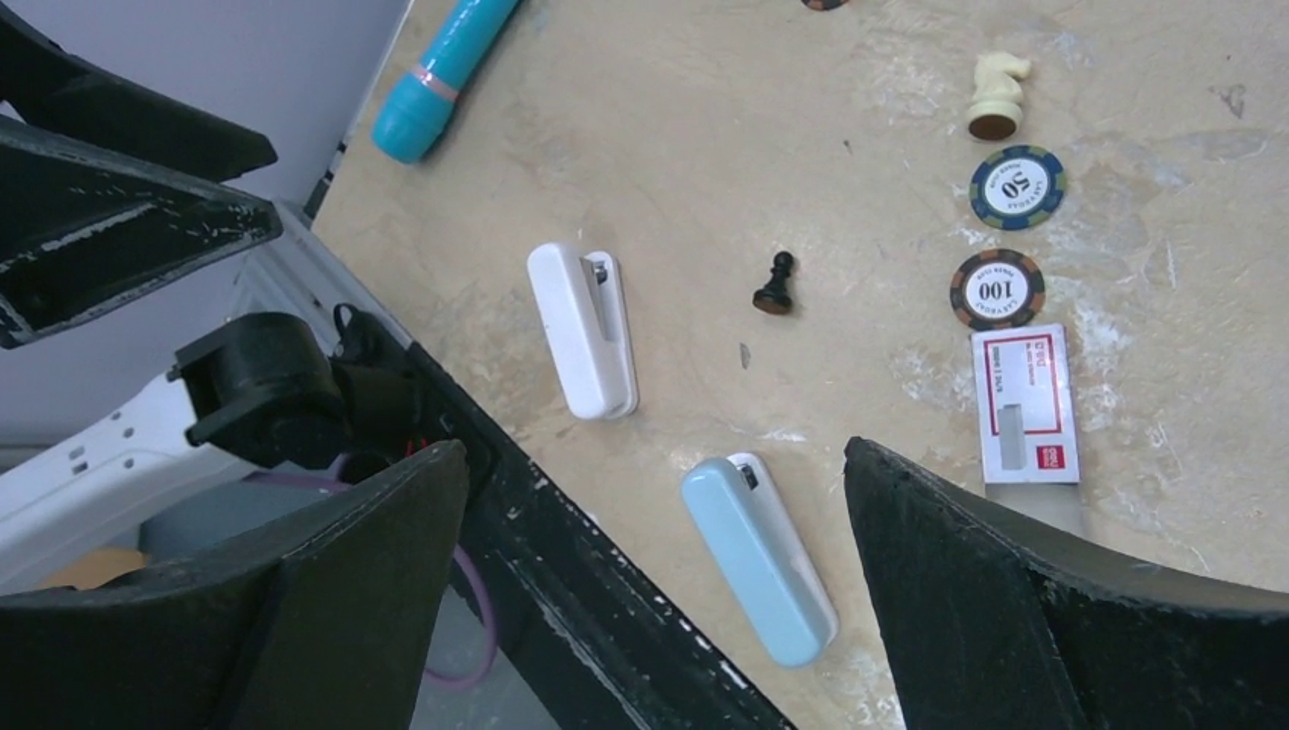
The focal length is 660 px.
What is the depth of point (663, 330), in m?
0.400
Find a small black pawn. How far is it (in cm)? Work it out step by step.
Location: (771, 300)
Endpoints: (772, 314), (774, 257)
Size in the image = sqrt((774 - 772)**2 + (314 - 257)**2) = 57 px
Real size ~ 3.1 cm
Distance from the camera = focal length * real size / size in the image = 660 * 3.1 / 57 = 35.9 cm
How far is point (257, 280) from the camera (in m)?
0.632
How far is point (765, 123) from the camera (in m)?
0.377
